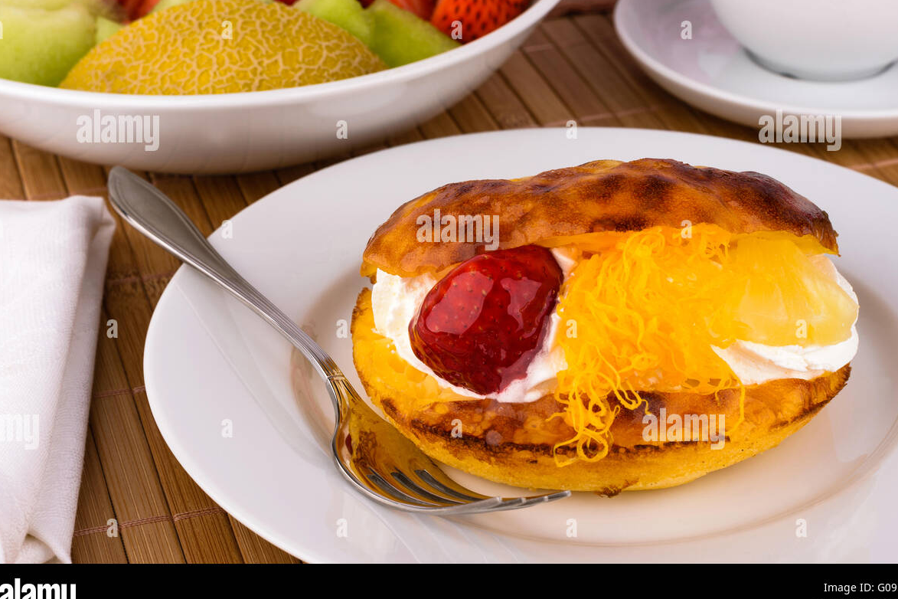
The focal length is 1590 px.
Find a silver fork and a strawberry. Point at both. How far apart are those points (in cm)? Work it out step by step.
Silver fork: at (355, 420), depth ~ 40.5 cm
Strawberry: at (487, 317), depth ~ 37.9 cm
Difference across the image ~ 4.3 cm
Depth difference = 40.5 - 37.9 = 2.6 cm
Total distance = sqrt(difference across the image**2 + depth difference**2) = sqrt(4.3**2 + 2.6**2) = 5.0 cm
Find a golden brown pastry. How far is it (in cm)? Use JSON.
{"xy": [603, 322], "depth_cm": 38.3}
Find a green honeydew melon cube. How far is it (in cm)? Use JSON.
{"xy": [404, 35], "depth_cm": 54.6}
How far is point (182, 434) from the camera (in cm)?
38.1
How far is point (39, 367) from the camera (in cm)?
41.2
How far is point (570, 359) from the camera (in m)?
0.383
